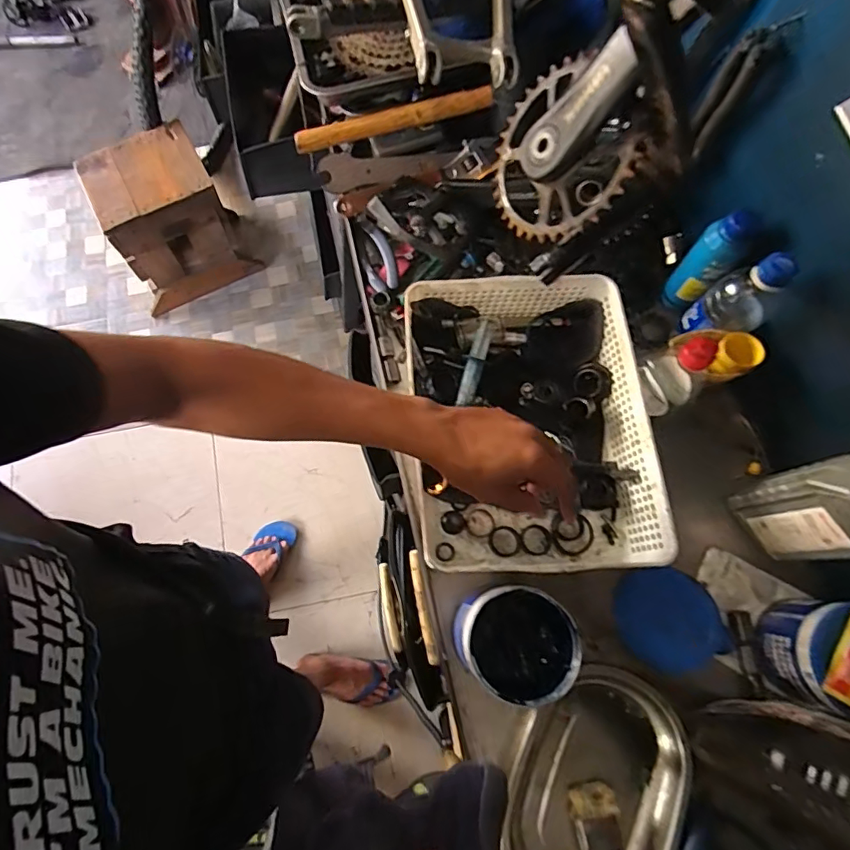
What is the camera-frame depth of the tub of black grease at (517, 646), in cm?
50.4
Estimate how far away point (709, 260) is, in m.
0.558
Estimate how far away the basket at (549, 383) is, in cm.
58.2
